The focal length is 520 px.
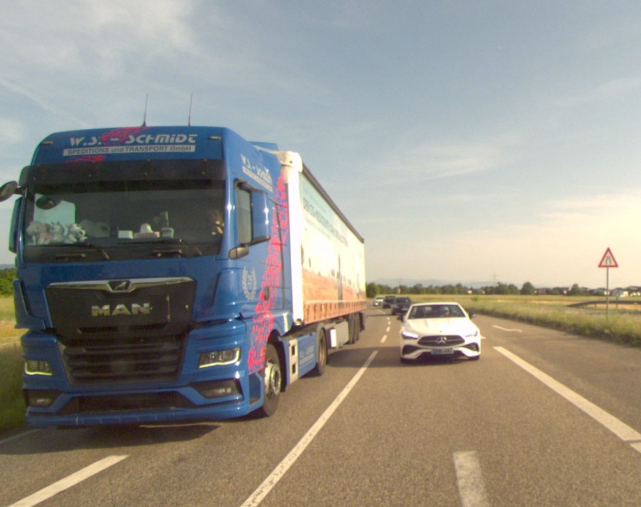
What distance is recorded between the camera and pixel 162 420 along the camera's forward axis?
20.3 feet

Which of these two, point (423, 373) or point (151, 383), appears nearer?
point (151, 383)

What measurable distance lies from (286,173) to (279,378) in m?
3.29

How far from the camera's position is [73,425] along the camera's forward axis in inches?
246

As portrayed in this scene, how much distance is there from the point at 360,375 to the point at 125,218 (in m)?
5.63

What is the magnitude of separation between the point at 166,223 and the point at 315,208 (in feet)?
10.6

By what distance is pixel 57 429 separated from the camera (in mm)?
6153

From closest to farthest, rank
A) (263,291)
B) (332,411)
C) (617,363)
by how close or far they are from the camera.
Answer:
(263,291) < (332,411) < (617,363)

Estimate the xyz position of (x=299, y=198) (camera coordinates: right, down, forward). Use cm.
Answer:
(-26, -90, 921)

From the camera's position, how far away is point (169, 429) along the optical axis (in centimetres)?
600

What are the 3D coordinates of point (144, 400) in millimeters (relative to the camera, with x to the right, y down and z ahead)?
(-1781, 1582, 6042)

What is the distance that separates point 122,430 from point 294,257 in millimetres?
3891

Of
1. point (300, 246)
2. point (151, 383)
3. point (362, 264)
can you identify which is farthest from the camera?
point (362, 264)

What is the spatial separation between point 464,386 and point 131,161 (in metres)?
6.16

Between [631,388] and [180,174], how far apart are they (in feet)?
24.1

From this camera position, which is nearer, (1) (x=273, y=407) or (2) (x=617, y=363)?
(1) (x=273, y=407)

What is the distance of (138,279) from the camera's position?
242 inches

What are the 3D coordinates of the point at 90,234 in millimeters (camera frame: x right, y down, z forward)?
(-2755, -191, 7519)

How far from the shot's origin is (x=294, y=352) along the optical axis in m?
8.58

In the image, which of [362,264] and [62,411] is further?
[362,264]

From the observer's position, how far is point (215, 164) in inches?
256

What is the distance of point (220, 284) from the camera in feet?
20.1

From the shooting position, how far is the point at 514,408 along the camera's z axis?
7.06 metres
